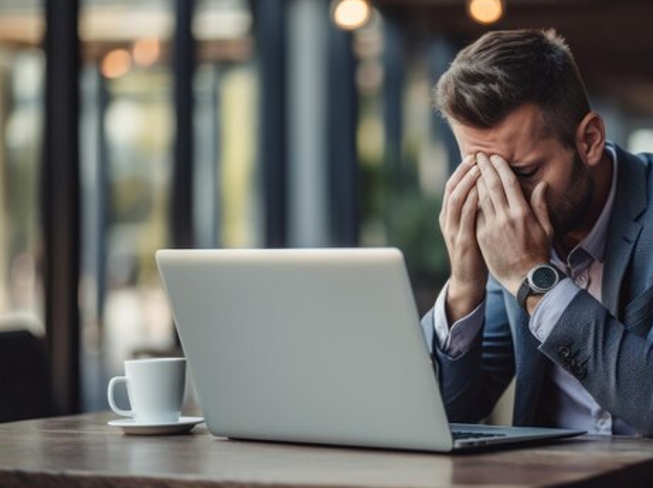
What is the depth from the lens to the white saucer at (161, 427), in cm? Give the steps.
Edge pixels: (107, 424), (204, 421)
Actual span parallel to the image plane: about 12.5 cm
Span in the image = sqrt((204 - 107)^2 + (424 - 421)^2) = 97 px
Focal length: about 2380 px
Depth = focal length * actual span / span in the image = 2380 * 12.5 / 97 = 306.7 cm
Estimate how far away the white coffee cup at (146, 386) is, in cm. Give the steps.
Edge pixels: (107, 390), (184, 390)
Actual span parallel to the image plane: about 10.1 cm
Span in the image = 184 - 107 = 77 px
Depth = focal length * actual span / span in the image = 2380 * 10.1 / 77 = 312.2 cm
